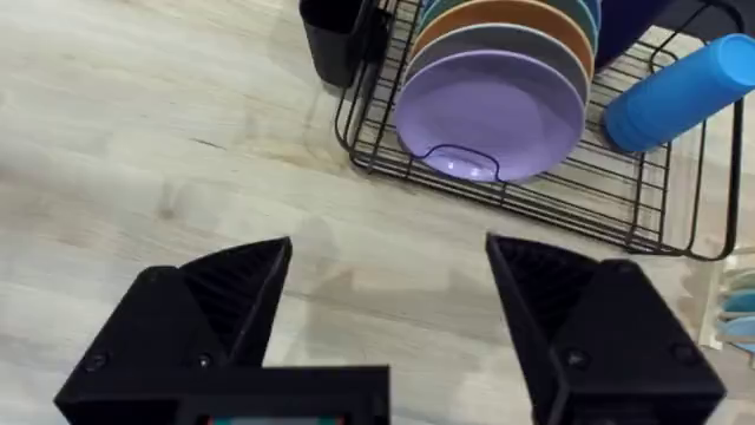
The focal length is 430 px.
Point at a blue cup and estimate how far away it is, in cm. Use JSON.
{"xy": [677, 96], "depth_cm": 42.1}
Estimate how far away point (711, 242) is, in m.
0.51
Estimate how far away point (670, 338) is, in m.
0.13
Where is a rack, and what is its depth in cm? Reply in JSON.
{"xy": [532, 188], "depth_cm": 50.4}
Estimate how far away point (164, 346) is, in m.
0.12
